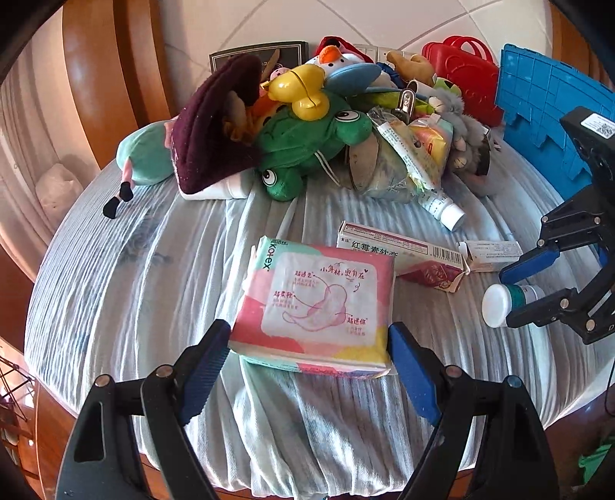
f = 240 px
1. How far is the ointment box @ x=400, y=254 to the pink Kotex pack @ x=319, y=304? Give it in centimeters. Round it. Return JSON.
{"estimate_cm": 8}
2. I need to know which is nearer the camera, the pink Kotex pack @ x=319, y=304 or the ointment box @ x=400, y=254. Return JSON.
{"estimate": "pink Kotex pack"}
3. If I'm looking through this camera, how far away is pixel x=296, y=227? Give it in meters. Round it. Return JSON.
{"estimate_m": 0.21}
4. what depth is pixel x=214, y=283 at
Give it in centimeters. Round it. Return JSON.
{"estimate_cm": 17}
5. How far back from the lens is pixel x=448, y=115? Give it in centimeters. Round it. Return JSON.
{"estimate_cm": 20}
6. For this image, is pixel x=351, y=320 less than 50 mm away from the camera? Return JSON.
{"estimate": false}
